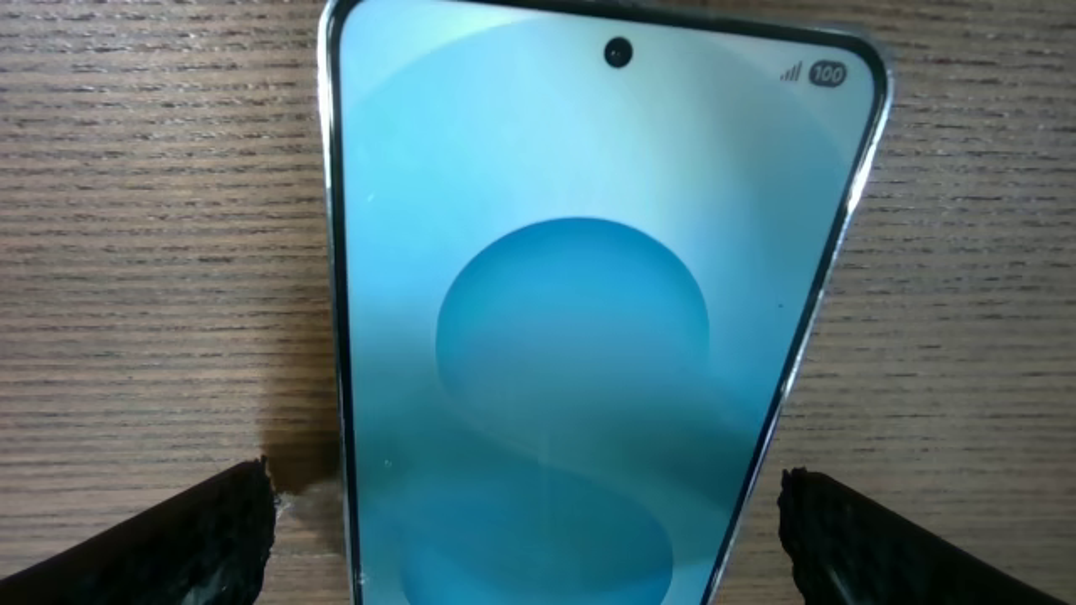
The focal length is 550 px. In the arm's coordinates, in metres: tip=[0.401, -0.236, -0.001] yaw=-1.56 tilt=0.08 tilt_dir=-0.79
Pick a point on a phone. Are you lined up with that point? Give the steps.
Phone: at (599, 157)
Spot straight below the gripper: (534, 496)
Gap right in the image ~ 0.009 m
Gap up in the image ~ 0.058 m
Image right, in the arm's axes = (cos(yaw), sin(yaw)) = (cos(-1.56), sin(-1.56)) = (0.011, -1.000)
Image up, in the arm's axes = (-sin(yaw), cos(yaw)) = (1.000, 0.011)
Move = gap right * image right + gap up * image up = 0.009 * (0.011, -1.000) + 0.058 * (1.000, 0.011) = (0.058, -0.008) m
Goal = tip + move = (0.401, -0.236) + (0.058, -0.008) = (0.459, -0.244) m
Length of the move = sqrt(0.058**2 + (-0.008)**2) = 0.059 m
Lined up (within 0.02 m)? 0.059 >= 0.02, so no
